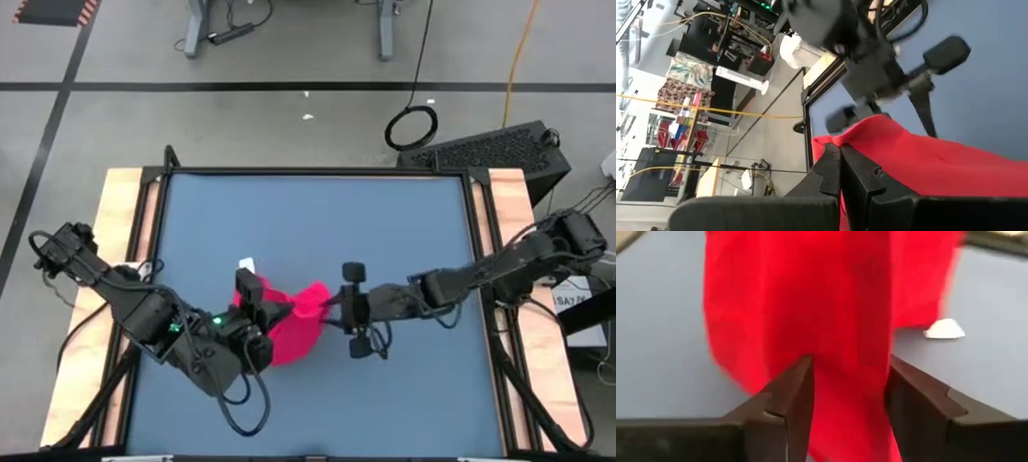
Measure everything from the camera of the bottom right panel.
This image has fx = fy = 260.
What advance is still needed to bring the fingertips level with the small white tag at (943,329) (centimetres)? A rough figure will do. It's 22 centimetres.
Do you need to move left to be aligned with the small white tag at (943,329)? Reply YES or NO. NO
